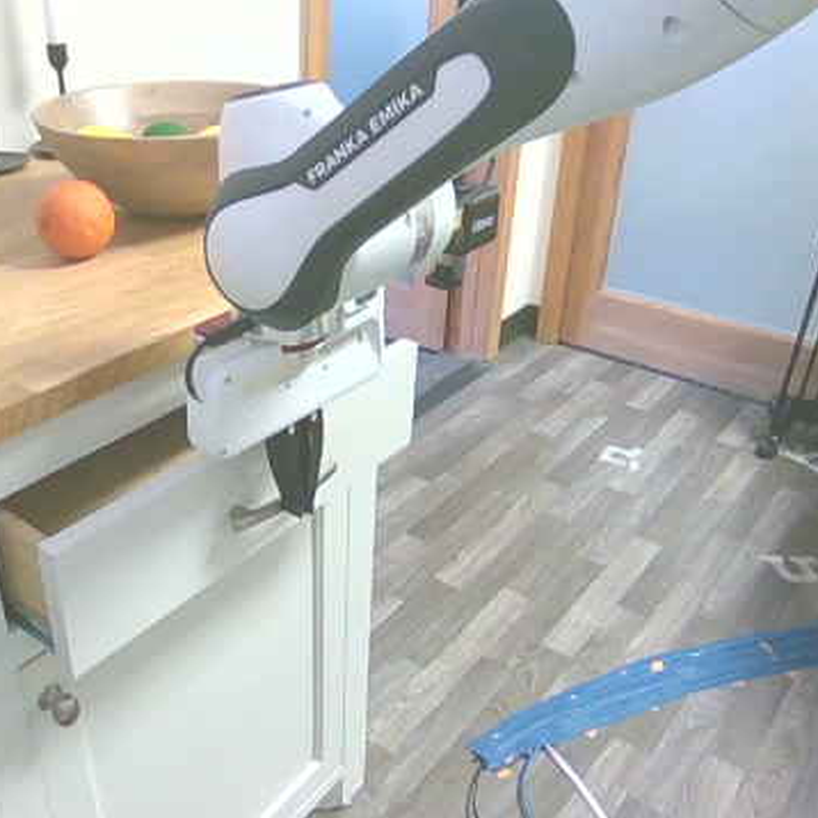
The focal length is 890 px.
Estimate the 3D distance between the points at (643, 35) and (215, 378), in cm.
35.0
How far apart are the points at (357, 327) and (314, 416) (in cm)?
8.2
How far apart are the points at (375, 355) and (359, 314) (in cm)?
5.8
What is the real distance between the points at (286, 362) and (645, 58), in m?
0.351
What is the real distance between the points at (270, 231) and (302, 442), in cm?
27.5
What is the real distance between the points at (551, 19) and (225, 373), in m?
0.330
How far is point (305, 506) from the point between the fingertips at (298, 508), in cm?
1.4
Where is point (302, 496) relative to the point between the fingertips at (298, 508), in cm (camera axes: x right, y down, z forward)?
0.3, -1.2, -1.8
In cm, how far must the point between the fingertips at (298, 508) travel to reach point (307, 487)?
2.6
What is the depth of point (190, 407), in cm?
65.7
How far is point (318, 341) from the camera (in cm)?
68.3
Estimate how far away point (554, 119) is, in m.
0.422
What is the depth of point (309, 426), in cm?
73.5
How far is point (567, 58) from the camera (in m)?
0.394
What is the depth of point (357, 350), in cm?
74.2
